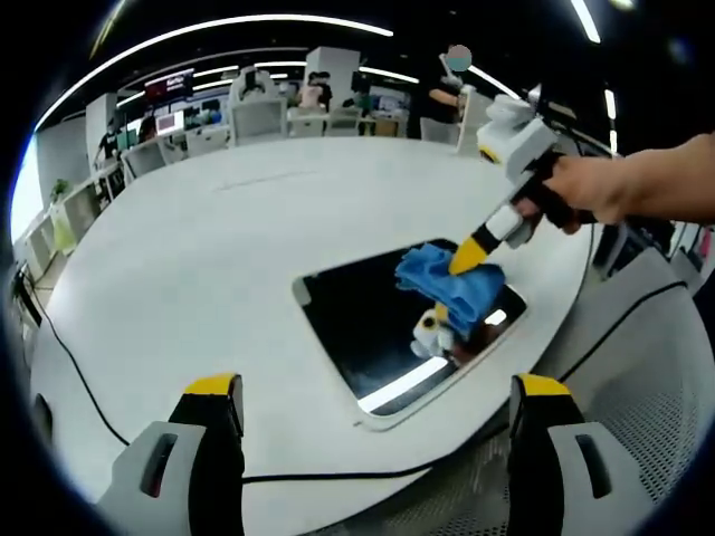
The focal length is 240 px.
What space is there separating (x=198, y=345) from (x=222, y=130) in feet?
9.85

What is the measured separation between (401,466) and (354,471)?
0.103 ft

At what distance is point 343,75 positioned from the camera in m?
3.66

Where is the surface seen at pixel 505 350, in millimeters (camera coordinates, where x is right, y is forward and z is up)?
(136, 198, -77)

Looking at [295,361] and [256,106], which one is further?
[256,106]

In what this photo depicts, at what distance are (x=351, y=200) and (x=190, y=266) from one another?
292 mm

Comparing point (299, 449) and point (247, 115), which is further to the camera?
point (247, 115)

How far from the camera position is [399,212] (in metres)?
0.40

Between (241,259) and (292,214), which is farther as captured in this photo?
(292,214)

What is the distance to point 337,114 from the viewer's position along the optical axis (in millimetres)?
2740

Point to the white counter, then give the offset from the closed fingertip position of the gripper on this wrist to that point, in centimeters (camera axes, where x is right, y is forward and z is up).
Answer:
(190, 279), offset (-20.9, 9.9, 4.2)

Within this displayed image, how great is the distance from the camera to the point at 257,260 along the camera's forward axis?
263 mm

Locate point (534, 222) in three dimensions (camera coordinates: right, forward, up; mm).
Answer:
(169, 194, 51)

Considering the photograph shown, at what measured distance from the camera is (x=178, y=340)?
16.3 cm

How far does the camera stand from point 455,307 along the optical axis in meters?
0.22

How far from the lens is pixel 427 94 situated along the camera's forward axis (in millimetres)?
1281

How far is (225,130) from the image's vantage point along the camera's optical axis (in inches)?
80.47

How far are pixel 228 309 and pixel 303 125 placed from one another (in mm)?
3084
